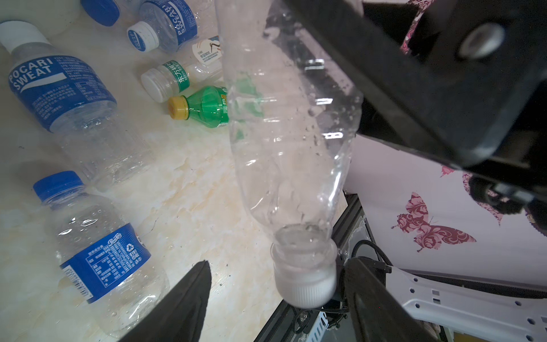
From the image, the width of the bottle cap at (141, 33) is estimated at 3 cm.
The yellow-capped green bottle at (204, 106) has a depth from the camera of 28 cm.
Between the bottle cap at (141, 33) and the blue-capped bottle at (105, 260), the lens is nearest to the blue-capped bottle.
From the viewpoint of this photo, the white-capped bottle at (166, 80) is 26 cm away.
